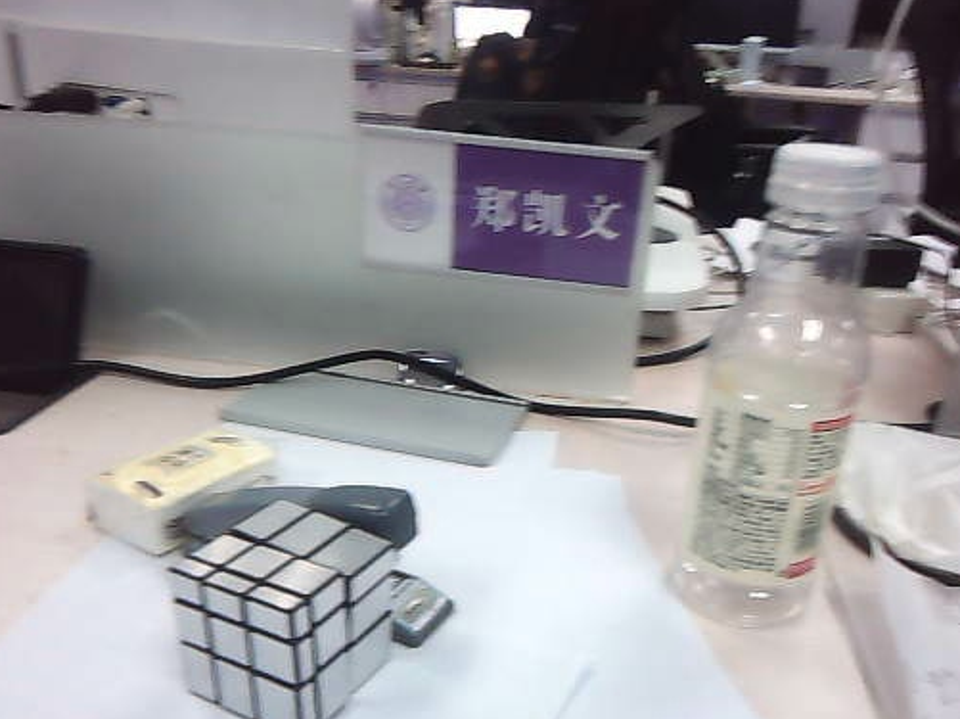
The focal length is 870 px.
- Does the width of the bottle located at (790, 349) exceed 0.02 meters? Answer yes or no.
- yes
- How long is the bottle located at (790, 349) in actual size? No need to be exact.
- ~20 centimeters
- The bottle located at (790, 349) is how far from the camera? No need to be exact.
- ~34 centimeters
